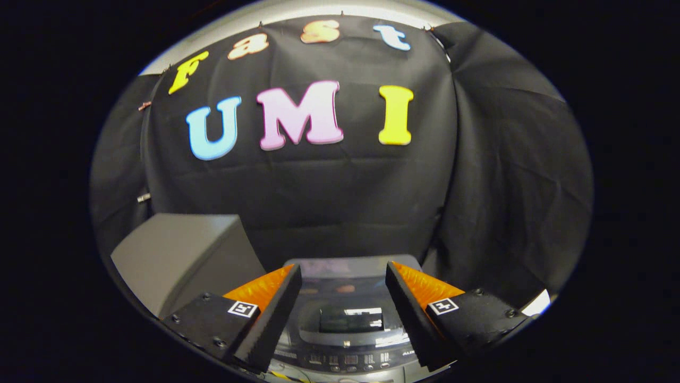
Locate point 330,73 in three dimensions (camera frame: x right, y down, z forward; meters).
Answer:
(-0.053, -0.585, 0.529)

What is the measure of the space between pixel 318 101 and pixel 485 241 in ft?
3.349

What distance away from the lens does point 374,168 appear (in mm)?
723

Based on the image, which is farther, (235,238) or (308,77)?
(308,77)

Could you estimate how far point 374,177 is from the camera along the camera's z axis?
739mm

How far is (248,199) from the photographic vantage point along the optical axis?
0.734m

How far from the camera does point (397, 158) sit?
70.9cm

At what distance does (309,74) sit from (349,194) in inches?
25.03

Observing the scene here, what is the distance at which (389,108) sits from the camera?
0.611 meters

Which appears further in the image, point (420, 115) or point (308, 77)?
point (420, 115)

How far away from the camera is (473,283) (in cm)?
61.1

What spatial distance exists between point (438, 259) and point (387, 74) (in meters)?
1.168

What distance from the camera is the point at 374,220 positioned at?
832 millimetres

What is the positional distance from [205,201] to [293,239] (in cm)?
54.3

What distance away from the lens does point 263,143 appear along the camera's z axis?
638mm

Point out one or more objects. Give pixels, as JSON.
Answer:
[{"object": "control panel", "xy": [351, 361]}, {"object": "washing machine", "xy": [348, 319]}]

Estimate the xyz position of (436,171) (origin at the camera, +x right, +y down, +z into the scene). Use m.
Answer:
(0.447, -0.155, 0.745)

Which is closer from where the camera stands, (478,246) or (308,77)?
(308,77)
